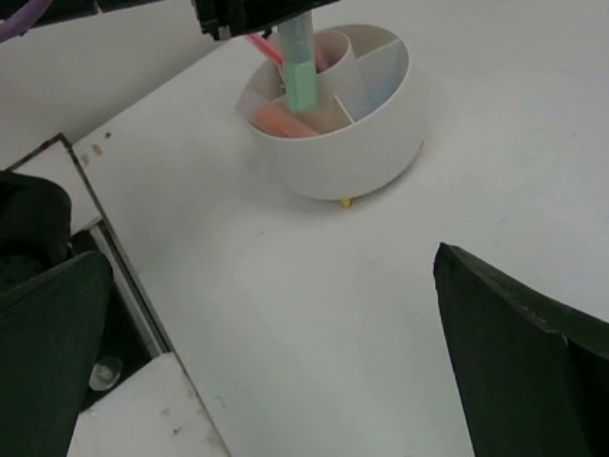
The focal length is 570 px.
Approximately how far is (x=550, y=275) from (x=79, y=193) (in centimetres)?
49.6

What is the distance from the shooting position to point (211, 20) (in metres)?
0.321

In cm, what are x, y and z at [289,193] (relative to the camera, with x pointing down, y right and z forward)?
(-3.4, -1.4, 53.3)

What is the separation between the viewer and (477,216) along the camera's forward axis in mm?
449

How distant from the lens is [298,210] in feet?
1.691

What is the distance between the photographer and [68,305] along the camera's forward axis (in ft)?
0.400

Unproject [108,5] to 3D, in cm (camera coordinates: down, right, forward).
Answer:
(-12.6, -11.1, 30.9)

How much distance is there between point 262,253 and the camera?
0.498 meters

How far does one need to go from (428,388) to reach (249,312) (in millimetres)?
156

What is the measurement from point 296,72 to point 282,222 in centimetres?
15.3

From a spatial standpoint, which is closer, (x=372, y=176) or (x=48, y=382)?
(x=48, y=382)

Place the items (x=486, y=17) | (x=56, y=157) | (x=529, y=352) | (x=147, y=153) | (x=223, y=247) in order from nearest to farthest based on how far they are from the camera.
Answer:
1. (x=529, y=352)
2. (x=223, y=247)
3. (x=486, y=17)
4. (x=147, y=153)
5. (x=56, y=157)

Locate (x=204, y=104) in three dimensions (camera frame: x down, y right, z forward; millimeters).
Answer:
(-150, -120, 673)

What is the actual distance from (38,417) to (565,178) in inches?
16.80

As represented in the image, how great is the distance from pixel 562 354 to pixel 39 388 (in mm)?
92

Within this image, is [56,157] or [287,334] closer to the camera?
[287,334]

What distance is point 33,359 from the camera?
10.6 cm

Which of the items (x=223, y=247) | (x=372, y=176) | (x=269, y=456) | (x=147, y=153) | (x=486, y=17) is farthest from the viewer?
(x=147, y=153)

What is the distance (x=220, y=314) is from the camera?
473mm

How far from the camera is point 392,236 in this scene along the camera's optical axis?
46.3 cm

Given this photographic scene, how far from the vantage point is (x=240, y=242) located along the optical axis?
51.5cm

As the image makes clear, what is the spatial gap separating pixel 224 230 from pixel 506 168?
0.832 feet

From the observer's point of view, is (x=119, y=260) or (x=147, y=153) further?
(x=147, y=153)
